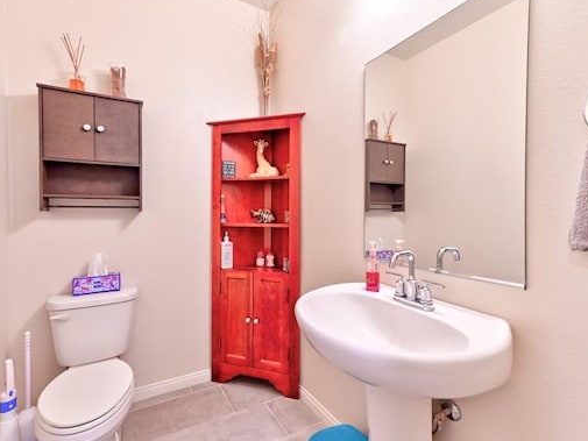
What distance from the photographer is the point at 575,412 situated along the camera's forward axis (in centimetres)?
82

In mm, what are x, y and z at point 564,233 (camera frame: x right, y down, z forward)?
(717, 33, 830)

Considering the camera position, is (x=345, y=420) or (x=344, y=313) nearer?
(x=344, y=313)

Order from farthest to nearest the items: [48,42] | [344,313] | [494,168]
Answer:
[48,42]
[344,313]
[494,168]

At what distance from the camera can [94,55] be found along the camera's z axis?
5.28 feet

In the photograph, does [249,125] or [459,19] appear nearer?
[459,19]

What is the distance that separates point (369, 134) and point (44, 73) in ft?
6.10

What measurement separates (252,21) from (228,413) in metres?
2.79

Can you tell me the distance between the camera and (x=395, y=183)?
1.36 m

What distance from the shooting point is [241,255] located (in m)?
2.15

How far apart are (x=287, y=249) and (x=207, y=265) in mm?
605

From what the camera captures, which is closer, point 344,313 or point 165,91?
point 344,313

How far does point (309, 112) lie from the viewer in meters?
1.82

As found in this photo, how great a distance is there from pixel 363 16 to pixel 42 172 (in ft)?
6.08

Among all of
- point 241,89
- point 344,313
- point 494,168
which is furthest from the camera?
point 241,89

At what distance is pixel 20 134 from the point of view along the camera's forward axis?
4.67 feet

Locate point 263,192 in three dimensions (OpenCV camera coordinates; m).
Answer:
(-0.26, -0.23, 2.23)

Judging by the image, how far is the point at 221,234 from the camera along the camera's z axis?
6.67ft

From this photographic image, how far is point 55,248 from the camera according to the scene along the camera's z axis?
1536 millimetres

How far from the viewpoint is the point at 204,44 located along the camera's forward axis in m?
1.98

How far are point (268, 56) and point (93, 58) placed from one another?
46.2 inches

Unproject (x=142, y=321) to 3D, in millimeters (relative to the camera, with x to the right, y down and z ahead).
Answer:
(-1023, 676, 1812)

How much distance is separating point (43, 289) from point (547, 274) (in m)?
2.27
